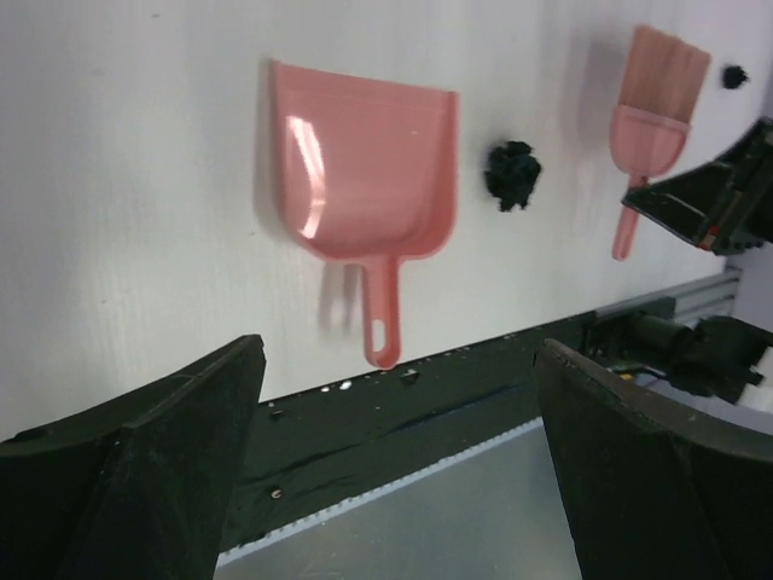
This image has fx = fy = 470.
> Should the gripper translate right or left in the image frame to increase separation from the handle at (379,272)?
Right
> From the dustpan, is the gripper toward the right or left edge of the image?
Right
> On screen, relative to the dustpan, is the handle up or down?
Down
> Is it true that advancing the gripper 16 cm would make its fingertips undershoot the dustpan?
Yes
